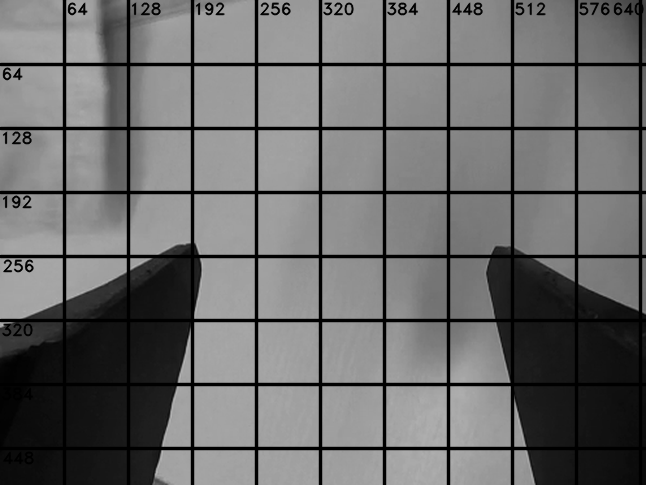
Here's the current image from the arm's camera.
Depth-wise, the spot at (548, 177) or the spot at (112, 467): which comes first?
The spot at (112, 467).
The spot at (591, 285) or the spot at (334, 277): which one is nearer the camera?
The spot at (591, 285).
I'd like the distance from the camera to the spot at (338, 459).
Around 13 in.
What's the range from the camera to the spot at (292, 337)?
Around 14 in.
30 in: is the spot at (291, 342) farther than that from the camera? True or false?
False.
